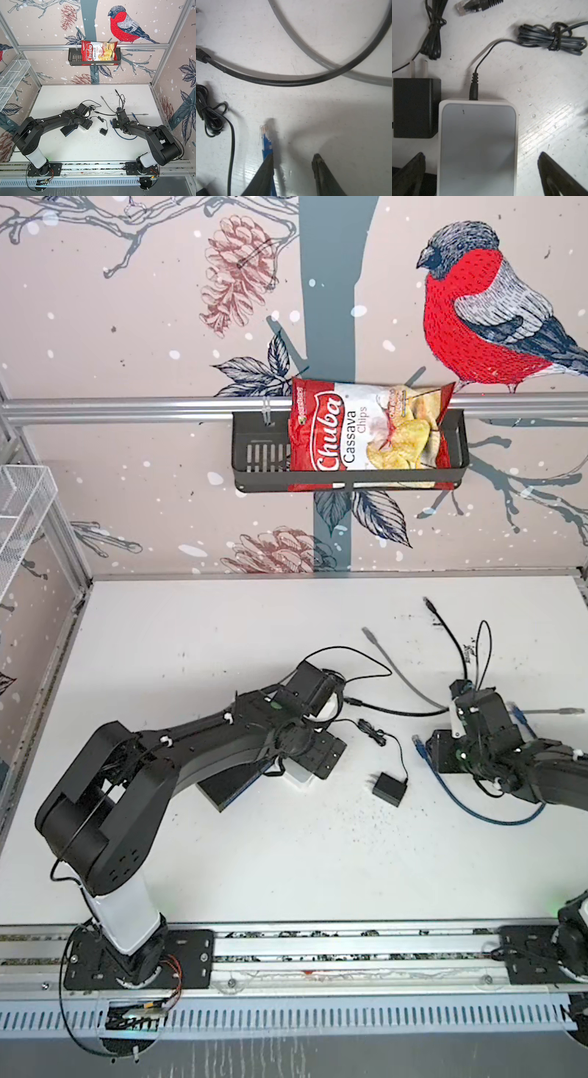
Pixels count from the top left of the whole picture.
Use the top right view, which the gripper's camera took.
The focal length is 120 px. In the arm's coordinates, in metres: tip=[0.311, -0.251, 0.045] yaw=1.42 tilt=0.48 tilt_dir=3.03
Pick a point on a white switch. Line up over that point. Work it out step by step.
White switch: at (477, 141)
Going straight down, the gripper lands at: (479, 149)
Offset right in the picture ≈ -0.002 m
Offset up in the picture ≈ 0.007 m
Picture right, in the arm's axes = (cos(yaw), sin(yaw)) = (cos(1.42), sin(1.42)) = (0.150, 0.989)
Picture up, in the arm's axes = (-sin(yaw), cos(yaw)) = (-0.989, 0.150)
Move = offset right × picture right + offset up × picture up = -0.002 × (0.150, 0.989) + 0.007 × (-0.989, 0.150) = (-0.007, -0.001) m
New position = tip + move = (0.311, -0.251) + (-0.007, -0.001) = (0.304, -0.252) m
Distance to move = √((-0.007)² + (-0.001)²) = 0.007 m
Lined up before the move (within 0.02 m)? 0.007 < 0.02, so yes
